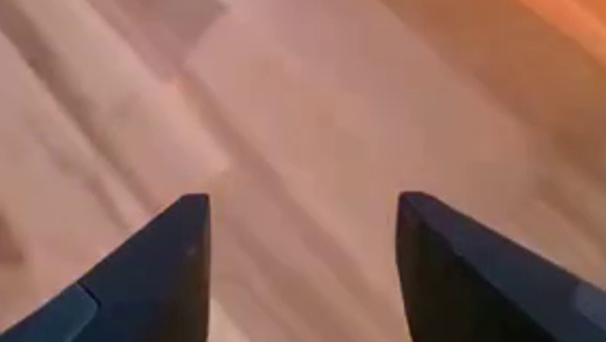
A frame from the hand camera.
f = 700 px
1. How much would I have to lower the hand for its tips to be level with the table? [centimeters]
15.9
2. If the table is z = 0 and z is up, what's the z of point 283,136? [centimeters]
0.0
